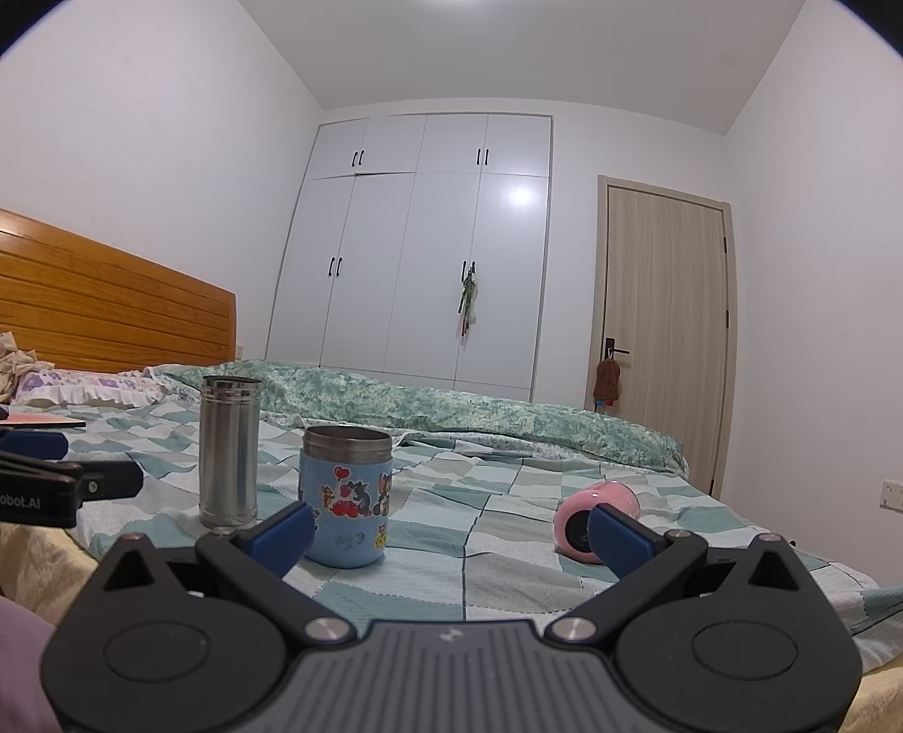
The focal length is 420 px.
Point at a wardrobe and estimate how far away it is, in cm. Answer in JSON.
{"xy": [409, 202], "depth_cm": 246.0}
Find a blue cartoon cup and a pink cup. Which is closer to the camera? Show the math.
Blue cartoon cup: at (346, 462), depth ≈ 31.8 cm
Pink cup: at (571, 517), depth ≈ 41.1 cm
Comparison: 31.8 < 41.1
Closer to the camera: blue cartoon cup
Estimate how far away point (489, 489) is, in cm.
77.6
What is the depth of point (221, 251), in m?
2.001
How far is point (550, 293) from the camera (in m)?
2.310
